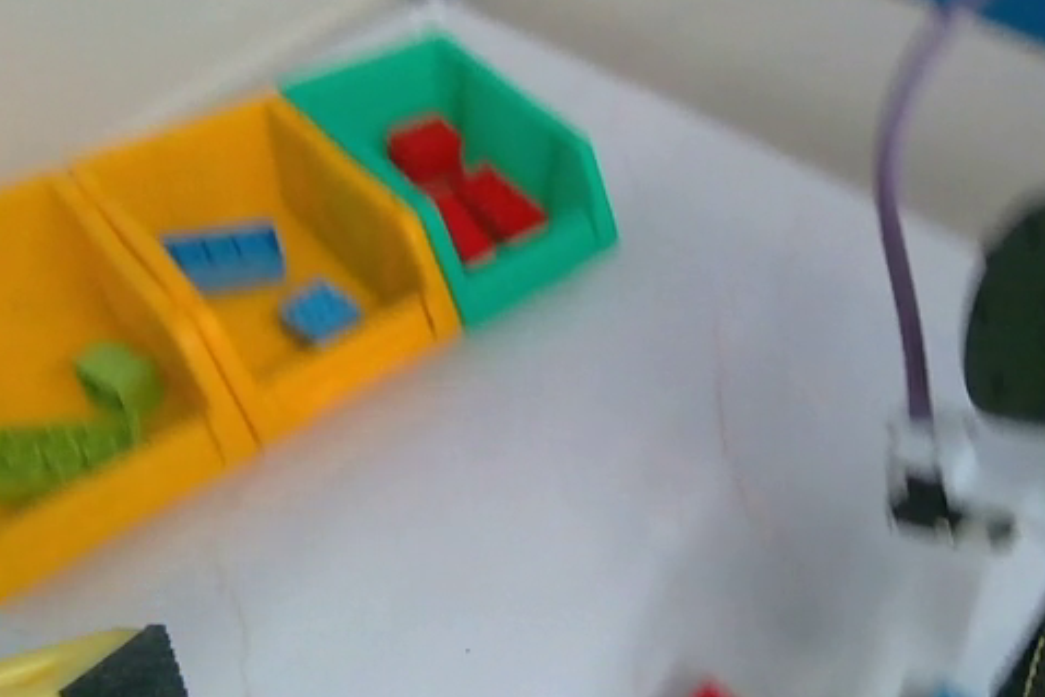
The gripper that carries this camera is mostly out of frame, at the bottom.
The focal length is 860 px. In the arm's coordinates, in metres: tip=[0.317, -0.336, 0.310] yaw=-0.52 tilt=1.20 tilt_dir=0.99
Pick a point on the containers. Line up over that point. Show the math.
Containers: pixel (333, 372)
Where the gripper would land: below the image
Gap right in the image: about -0.096 m
Gap up in the image: about 0.240 m
Image right, in the arm's axes = (cos(yaw), sin(yaw)) = (cos(-0.52), sin(-0.52)) = (0.868, -0.497)
Image up, in the arm's axes = (-sin(yaw), cos(yaw)) = (0.497, 0.868)
Move = gap right * image right + gap up * image up = -0.096 * (0.868, -0.497) + 0.240 * (0.497, 0.868) = (0.036, 0.256) m
New position = tip + move = (0.317, -0.336) + (0.036, 0.256) = (0.353, -0.080) m
Length of the move = sqrt(0.036^2 + 0.256^2) = 0.259 m
Lined up to begin with (within 0.02 m)? 0.259 >= 0.02, so no
